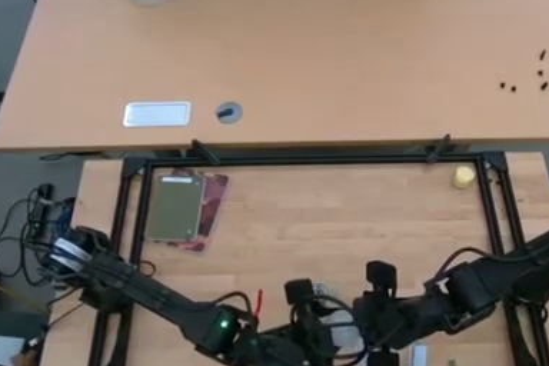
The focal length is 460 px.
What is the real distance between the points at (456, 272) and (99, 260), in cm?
49.9
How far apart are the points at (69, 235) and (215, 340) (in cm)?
26.8
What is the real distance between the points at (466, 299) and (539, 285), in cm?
34.8
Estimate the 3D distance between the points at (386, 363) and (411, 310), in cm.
14.9
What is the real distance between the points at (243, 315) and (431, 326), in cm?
26.8
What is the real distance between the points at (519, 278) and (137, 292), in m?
0.531
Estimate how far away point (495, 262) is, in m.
0.636
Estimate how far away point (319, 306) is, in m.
0.740
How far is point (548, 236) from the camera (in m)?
0.637
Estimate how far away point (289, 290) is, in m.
0.754
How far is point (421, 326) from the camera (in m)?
0.601
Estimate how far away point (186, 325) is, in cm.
65.1
